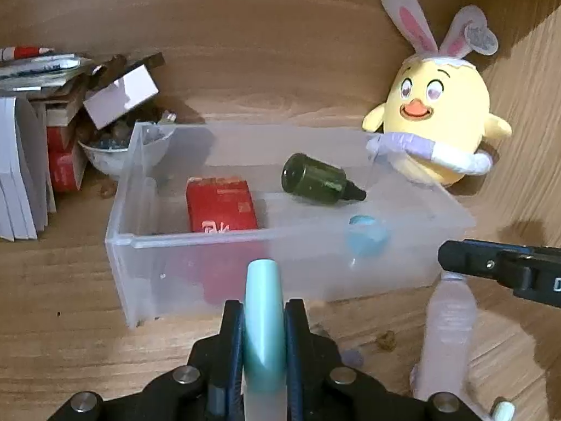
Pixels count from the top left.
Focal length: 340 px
For the blue tape roll and the mint-green tube to be equally far from the camera by moving only the blue tape roll, should the blue tape roll go away from the camera or toward the camera?
a) toward the camera
b) away from the camera
a) toward the camera
Asked to hand over the left-hand one of the two as seen in the picture, which would you give, the mint-green tube or the yellow chick plush?
a) the yellow chick plush
b) the mint-green tube
b) the mint-green tube
If a laser pointer's dot moved from the mint-green tube to the pale pink bottle located at (447, 337) on a screen displaying this picture, would it travel right or left?
a) right
b) left
a) right
Which side of the yellow chick plush, left or right from the camera's view, can a gripper come in from sideways with no risk of bumping the red packet located at (220, 206)?
a) left
b) right
b) right
If you reflected this image in a mirror held along its bottom edge, would the reflection show the dark green bottle located at (316, 178) to the left or right of the pale pink bottle located at (447, 337)?
a) right
b) left
b) left
With one ping from a sonar on the camera, would it pick up the echo off the pale pink bottle located at (447, 337) after the one off the red packet located at (220, 206)?
a) yes
b) no
b) no
